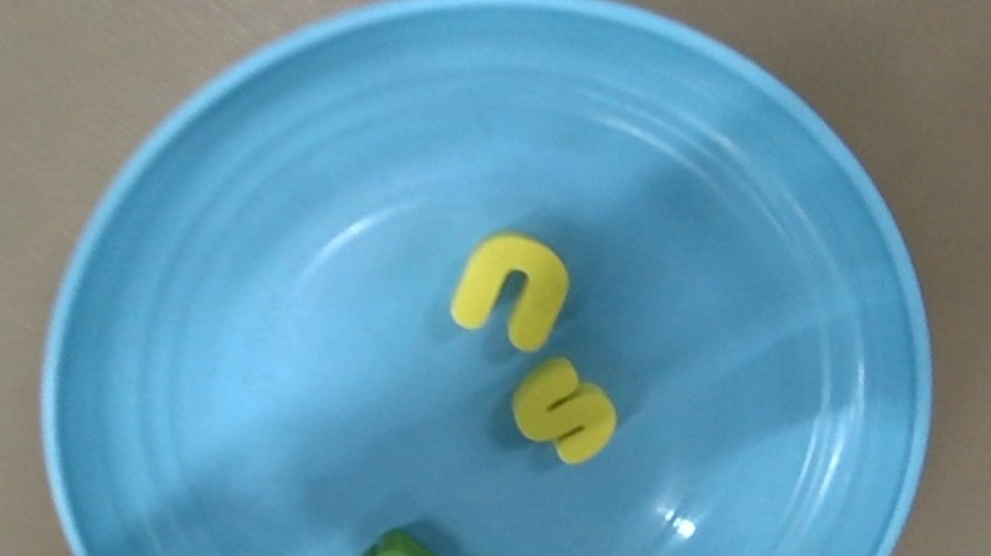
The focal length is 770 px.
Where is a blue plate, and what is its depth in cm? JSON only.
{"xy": [267, 390], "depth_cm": 18.6}
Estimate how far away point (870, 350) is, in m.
0.174
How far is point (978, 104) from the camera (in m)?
0.176
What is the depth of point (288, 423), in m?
0.189
